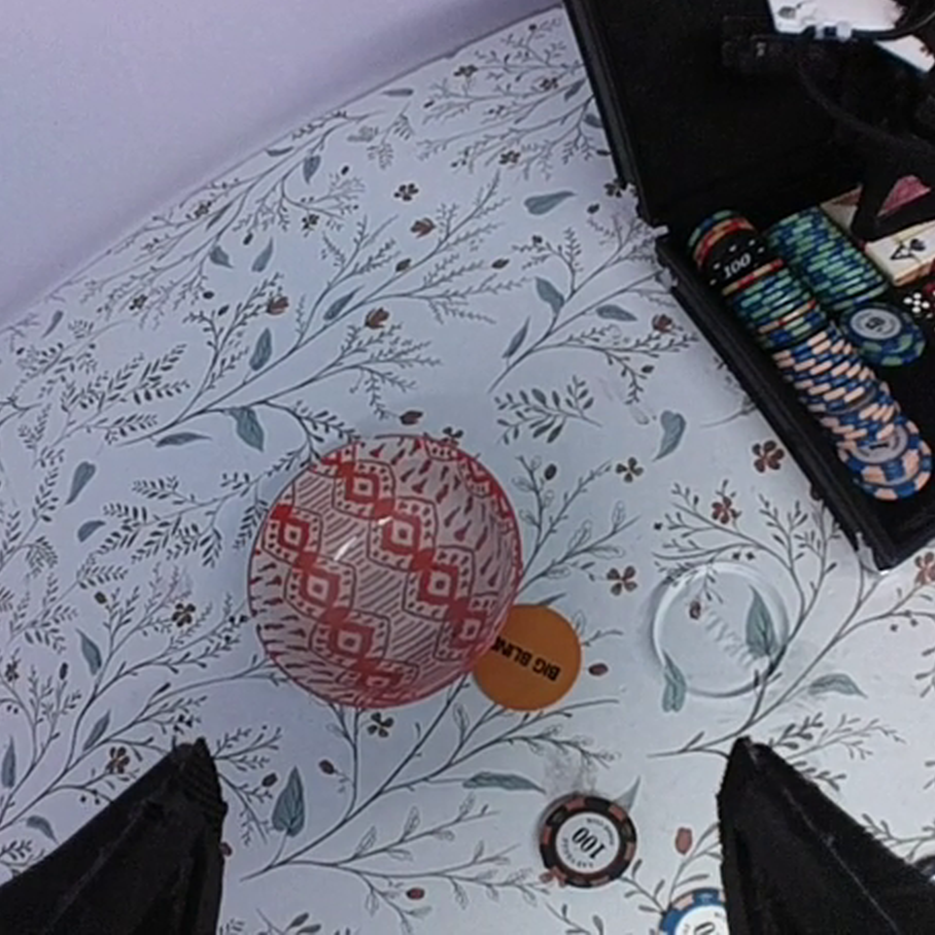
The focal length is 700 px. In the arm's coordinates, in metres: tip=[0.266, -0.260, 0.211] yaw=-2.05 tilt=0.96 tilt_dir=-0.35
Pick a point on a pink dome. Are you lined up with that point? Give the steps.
Pink dome: pixel (386, 569)
Going straight down, the gripper lands at: (564, 784)
Error right in the picture ~ -0.079 m
Error up in the picture ~ 0.101 m
Picture right, in the arm's axes = (cos(yaw), sin(yaw)) = (cos(-2.05), sin(-2.05)) = (-0.461, -0.887)
Picture up, in the arm's axes = (-sin(yaw), cos(yaw)) = (0.887, -0.461)
Move = error right * picture right + error up * picture up = -0.079 * (-0.461, -0.887) + 0.101 * (0.887, -0.461) = (0.126, 0.024) m
Goal = tip + move = (0.266, -0.260) + (0.126, 0.024) = (0.392, -0.236) m
Length of the move = sqrt(0.126**2 + 0.024**2) = 0.128 m
Lined up (within 0.02 m)? 0.128 >= 0.02, so no
